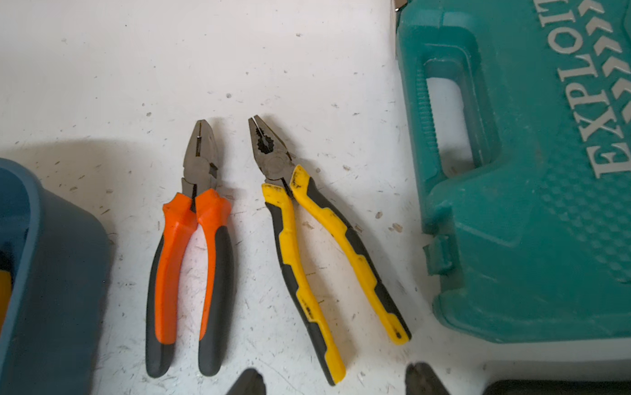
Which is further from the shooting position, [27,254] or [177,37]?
[177,37]

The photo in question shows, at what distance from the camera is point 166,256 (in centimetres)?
20.4

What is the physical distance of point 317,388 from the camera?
6.90 inches

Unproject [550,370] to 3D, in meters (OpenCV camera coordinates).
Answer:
(0.131, 0.089, 0.159)

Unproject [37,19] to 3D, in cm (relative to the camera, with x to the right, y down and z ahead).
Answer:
(-29.8, -17.7, 35.2)

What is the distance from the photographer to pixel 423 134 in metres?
0.184

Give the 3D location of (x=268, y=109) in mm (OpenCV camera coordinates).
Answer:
(-38, -67, 258)

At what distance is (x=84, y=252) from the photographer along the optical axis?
199mm

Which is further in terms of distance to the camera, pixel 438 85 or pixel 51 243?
pixel 438 85

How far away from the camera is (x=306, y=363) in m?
0.181

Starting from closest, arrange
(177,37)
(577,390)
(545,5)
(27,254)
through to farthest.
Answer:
(577,390) < (27,254) < (545,5) < (177,37)

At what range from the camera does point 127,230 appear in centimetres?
23.6

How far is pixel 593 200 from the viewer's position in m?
0.138

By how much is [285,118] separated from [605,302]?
0.220 metres

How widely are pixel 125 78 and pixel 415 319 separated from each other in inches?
12.39

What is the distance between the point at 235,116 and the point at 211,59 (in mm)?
68

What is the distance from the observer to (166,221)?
0.211 meters

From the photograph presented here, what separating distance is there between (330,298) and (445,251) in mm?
80

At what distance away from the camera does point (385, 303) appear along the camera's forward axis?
17.3 cm

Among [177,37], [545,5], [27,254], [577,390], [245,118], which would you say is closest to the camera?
[577,390]

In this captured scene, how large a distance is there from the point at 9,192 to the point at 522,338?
31.8 centimetres

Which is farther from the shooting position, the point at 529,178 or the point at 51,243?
the point at 51,243

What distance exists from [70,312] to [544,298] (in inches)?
9.90
